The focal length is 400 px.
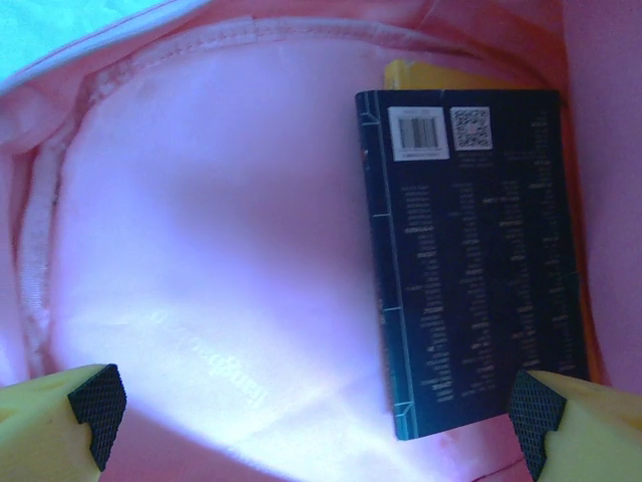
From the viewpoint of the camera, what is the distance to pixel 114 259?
0.656 feet

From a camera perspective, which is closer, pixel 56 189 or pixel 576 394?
pixel 576 394

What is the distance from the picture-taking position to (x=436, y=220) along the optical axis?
0.694ft

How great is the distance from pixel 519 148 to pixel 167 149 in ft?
0.645

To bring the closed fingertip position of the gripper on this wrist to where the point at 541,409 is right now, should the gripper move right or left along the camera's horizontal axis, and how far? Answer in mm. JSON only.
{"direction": "right", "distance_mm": 48}

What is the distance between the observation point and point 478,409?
0.687 ft

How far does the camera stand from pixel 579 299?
0.228 meters

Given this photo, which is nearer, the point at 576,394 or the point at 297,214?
the point at 576,394

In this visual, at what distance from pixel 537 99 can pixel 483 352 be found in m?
0.150

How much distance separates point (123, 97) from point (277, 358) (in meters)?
0.163

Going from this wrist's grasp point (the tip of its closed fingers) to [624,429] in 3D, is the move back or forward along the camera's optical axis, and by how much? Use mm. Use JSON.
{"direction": "back", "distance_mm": 29}

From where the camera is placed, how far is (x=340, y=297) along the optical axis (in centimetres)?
22.8

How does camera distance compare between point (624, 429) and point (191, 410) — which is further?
point (191, 410)

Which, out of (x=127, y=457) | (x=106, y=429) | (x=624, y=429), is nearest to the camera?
(x=624, y=429)

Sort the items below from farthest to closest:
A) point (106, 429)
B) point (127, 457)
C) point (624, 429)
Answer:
1. point (127, 457)
2. point (106, 429)
3. point (624, 429)

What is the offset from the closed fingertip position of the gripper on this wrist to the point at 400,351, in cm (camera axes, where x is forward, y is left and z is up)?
(11.3, -4.4, -2.2)

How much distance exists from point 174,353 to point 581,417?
18.2cm

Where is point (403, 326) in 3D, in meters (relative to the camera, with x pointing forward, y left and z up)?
(0.207, -0.047, -0.043)

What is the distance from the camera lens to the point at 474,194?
21.7 centimetres

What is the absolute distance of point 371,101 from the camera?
210 mm

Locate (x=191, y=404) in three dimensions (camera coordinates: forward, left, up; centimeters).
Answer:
(20.4, 6.4, -8.3)

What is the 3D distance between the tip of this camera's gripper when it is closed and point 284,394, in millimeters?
134

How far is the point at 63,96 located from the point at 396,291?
0.197 metres

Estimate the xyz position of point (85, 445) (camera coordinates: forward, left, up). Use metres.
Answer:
(0.081, 0.048, -0.042)

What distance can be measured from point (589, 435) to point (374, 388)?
0.163m

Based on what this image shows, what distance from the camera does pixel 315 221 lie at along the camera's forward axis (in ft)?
0.746

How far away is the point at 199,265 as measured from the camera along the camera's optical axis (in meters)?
0.209
